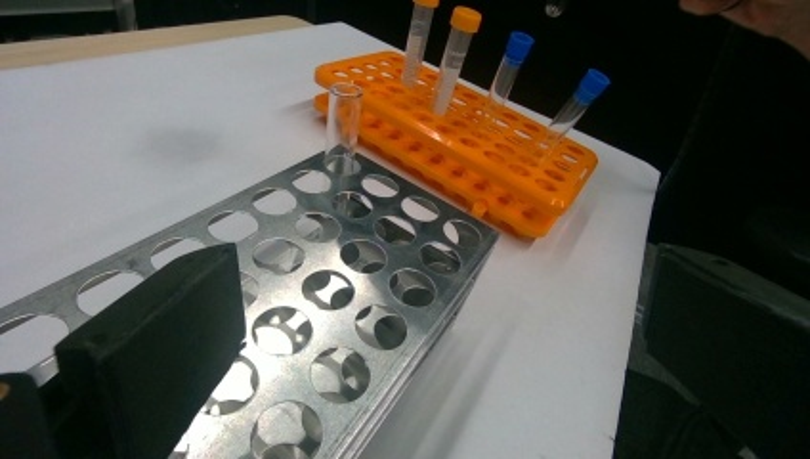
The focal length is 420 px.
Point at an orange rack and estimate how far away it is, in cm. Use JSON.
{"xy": [468, 150], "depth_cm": 31.7}
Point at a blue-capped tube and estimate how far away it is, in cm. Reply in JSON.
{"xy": [595, 81], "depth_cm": 27.1}
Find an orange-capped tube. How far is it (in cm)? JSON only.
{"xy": [465, 21], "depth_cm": 29.6}
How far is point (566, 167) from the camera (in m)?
0.342
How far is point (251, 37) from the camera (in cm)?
50.0
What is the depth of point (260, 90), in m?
0.405
